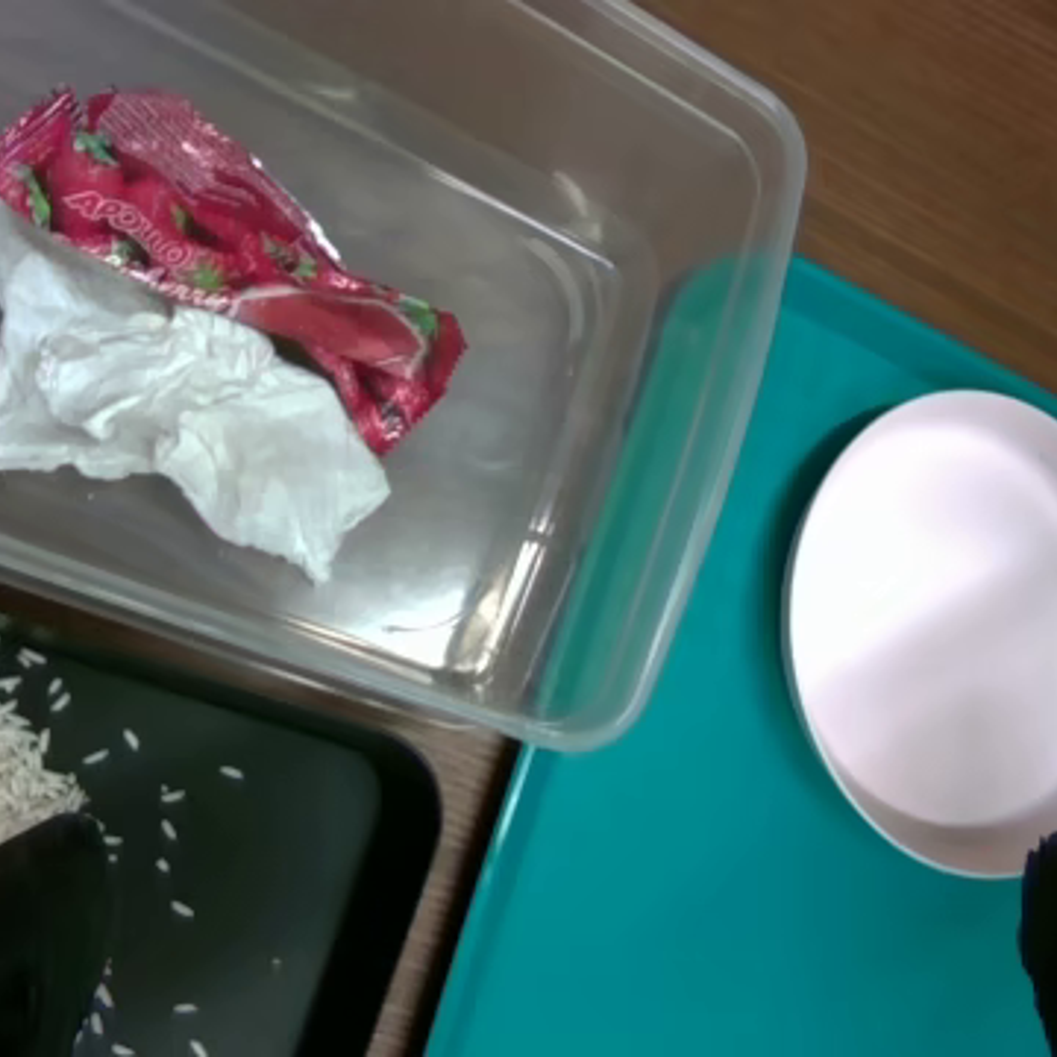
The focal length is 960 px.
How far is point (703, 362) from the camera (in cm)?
26.3
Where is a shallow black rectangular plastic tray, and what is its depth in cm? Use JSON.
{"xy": [298, 855], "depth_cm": 29.2}
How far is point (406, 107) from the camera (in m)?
0.319
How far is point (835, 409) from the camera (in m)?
0.381
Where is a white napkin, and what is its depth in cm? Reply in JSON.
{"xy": [142, 386], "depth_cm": 25.7}
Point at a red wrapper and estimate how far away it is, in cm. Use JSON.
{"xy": [110, 165], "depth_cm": 25.1}
